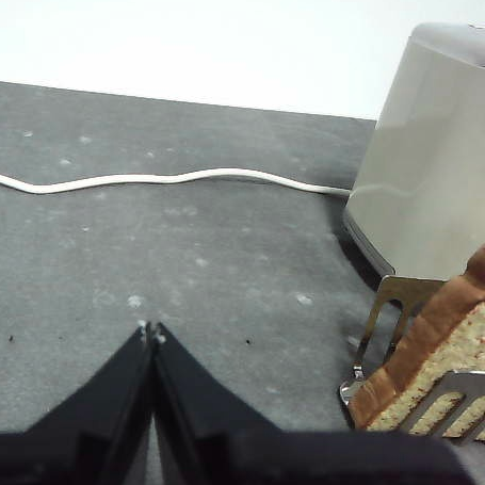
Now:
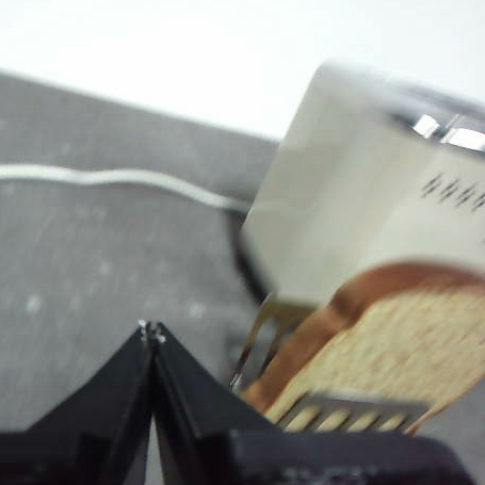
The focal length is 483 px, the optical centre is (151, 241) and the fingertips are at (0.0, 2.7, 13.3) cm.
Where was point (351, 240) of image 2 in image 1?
[473, 207]
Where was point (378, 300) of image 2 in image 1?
out of view
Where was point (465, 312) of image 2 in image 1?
out of view
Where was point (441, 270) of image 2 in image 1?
out of view
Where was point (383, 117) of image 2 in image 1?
out of view
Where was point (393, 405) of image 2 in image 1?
out of view
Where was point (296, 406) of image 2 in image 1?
[433, 392]
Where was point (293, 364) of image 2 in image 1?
[427, 343]
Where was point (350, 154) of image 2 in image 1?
[463, 118]
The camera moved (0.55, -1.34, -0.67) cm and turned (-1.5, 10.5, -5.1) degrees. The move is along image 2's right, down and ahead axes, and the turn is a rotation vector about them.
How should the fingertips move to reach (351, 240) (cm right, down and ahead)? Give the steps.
Match in image 1: (473, 207)
Lens distortion: small
With the camera's turn undone = (473, 207) rotated by (1.5, -10.5, 5.1) degrees = (360, 220)
Shift in y = 220 - 240 = -20 px
Pixels from centre = 220 - 241 = -21 px
Depth = (focal length * move down - pixels from centre * move ahead) / shift = (483 * (-1.34) - (-21) * (-0.67)) / (-20) = (-647.22 - 14.07) / (-20) = -661.29 / (-20) = 33.1 cm
Right of the camera: about 13.5 cm
Down from the camera: about -0.1 cm
Offset = (right, down, depth) - fingertips = (13.5, -0.1, 33.1) - (0.0, 2.7, 13.3) = (13.5, -2.8, 19.8) cm
Would the fingertips close on that exact spot? no
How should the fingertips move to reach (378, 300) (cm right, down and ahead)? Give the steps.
Match in image 1: out of view, so can't triangulate
Estimated depth: about 20.1 cm
Right of the camera = (x - centre x) * depth / focal length = (378 - 151) * 20.1 / 483 = 9.4 cm
Down from the camera = (y - centre y) * depth / focal length = (300 - 241) * 20.1 / 483 = 2.5 cm
Offset = (right, down, depth) - fingertips = (9.4, 2.5, 20.1) - (0.0, 2.7, 13.3) = (9.4, -0.2, 6.8) cm
Would the fingertips close on that exact spot? no
